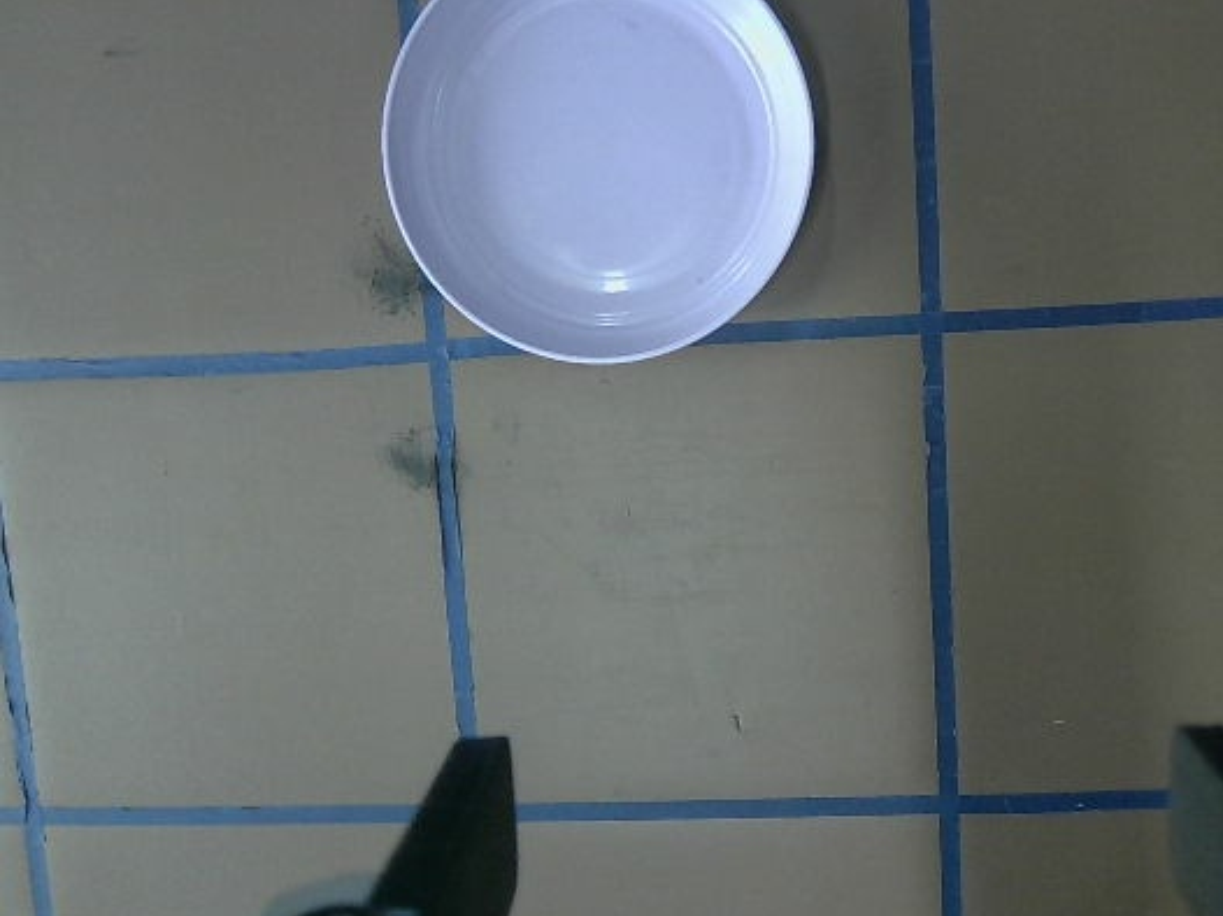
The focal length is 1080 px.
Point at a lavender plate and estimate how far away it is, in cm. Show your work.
Location: (598, 140)
Endpoints: (382, 141), (814, 141)
Apparent size = 814 − 382 = 432 px
True size ≈ 19.8 cm
Distance = focal length × true size ÷ apparent size = 1080 × 19.8 ÷ 432 = 49.5 cm
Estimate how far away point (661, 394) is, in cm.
52.2
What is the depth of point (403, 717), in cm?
54.7
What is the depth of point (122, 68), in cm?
52.5
